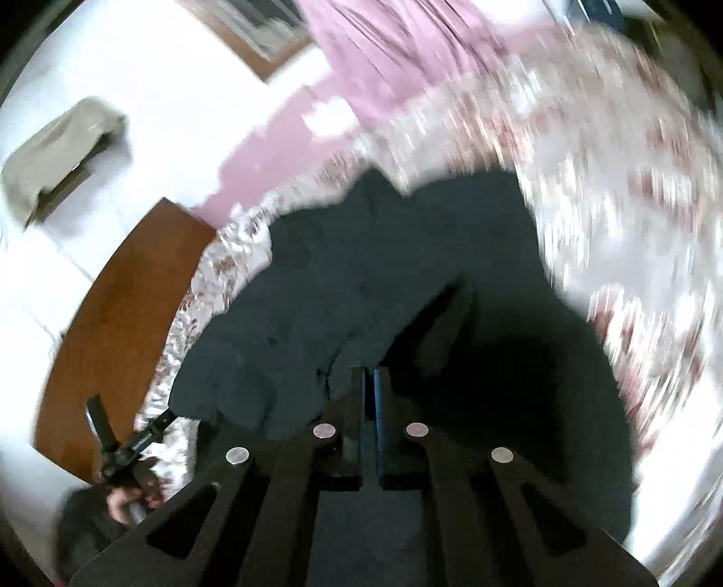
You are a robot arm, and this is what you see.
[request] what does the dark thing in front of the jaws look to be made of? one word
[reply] Fabric
[request] Of the spot at pixel [186, 308] and the spot at pixel [482, 205], which sits deeper in the scene?
[reply] That's the spot at pixel [186, 308].
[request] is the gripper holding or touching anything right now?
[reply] Seems to be touching dark fabric
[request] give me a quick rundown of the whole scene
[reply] A wrist or hand-held gripper view looks down at a dark garment spread over a patterned cover in mottled white and reddish tones. There's pink cloth at the top, a brown wooden panel on the left and pale tiled floor beyond it. A second gripper with a hand near it shows at the lower left.
[request] what's the gap in depth from the spot at pixel [281, 254] to the spot at pixel [278, 152]
[reply] About 67.2 cm.
[request] Which has the larger distance to the camera, the spot at pixel [163, 360] or the spot at pixel [320, 142]?
[reply] My answer is the spot at pixel [320, 142].
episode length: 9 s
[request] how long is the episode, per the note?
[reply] 9 seconds
[request] whether the spot at pixel [347, 161] is farther from the viewer than the dark garment at pixel [362, 271]
[reply] Yes
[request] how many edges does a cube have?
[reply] 12 edges
